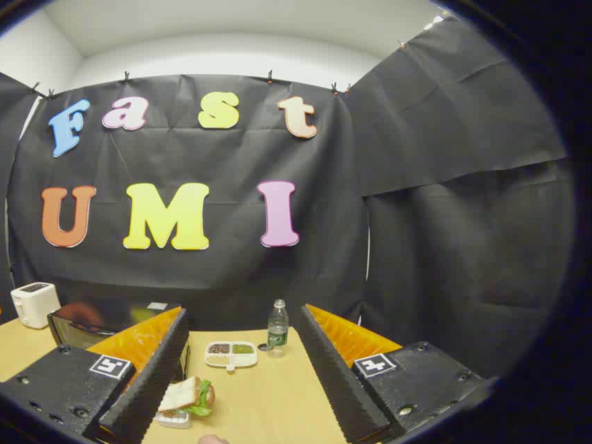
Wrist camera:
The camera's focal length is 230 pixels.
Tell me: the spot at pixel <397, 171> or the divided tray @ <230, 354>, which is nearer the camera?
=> divided tray @ <230, 354>
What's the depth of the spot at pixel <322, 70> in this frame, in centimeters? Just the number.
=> 124
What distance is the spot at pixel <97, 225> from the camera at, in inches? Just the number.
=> 25
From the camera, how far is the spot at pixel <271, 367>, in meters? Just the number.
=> 0.51
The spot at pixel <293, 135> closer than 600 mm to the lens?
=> No.
